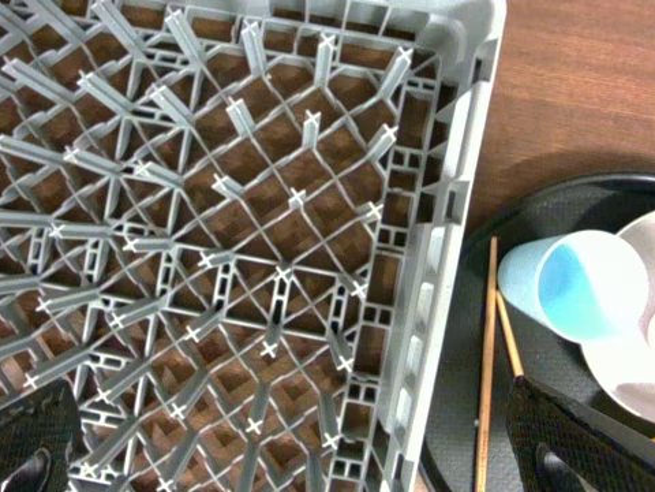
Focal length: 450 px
Because of the blue cup at (572, 278), which side of the frame is the safe lane, left or right?
Answer: Left
Would panning the wrist camera slightly left bring the blue cup at (572, 278) nearer the image centre?
Answer: No
